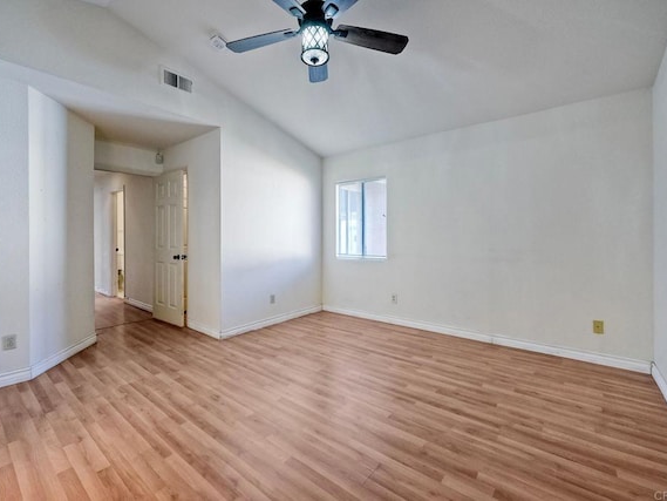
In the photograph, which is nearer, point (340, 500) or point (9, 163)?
point (340, 500)

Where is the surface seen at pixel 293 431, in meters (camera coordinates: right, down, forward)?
(-0.24, 1.07, 1.90)

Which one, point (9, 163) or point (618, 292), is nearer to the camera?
point (9, 163)

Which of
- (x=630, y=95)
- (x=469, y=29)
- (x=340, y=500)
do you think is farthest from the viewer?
(x=630, y=95)

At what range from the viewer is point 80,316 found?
126 inches

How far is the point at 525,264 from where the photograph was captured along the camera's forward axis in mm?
3318

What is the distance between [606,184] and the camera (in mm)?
2927

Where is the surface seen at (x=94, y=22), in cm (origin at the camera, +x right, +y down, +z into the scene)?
(-198, -187, 258)

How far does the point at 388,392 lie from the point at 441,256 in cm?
195

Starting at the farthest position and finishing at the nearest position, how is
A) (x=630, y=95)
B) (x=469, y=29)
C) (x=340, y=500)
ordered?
(x=630, y=95), (x=469, y=29), (x=340, y=500)

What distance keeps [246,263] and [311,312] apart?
1.40 metres

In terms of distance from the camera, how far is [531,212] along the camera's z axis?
3.28 metres

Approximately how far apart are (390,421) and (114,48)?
11.9ft

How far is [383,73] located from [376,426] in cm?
287

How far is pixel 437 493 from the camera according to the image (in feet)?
4.79

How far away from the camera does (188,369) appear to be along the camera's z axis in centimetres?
278

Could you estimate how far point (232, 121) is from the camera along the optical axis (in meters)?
3.68

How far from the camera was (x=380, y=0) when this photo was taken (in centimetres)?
226

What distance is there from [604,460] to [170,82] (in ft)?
14.0

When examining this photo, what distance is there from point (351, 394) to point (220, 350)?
1556 mm

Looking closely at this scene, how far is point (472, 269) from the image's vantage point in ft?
11.9

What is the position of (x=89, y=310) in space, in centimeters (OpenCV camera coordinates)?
(-261, 64, 334)

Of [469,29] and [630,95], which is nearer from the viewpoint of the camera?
[469,29]
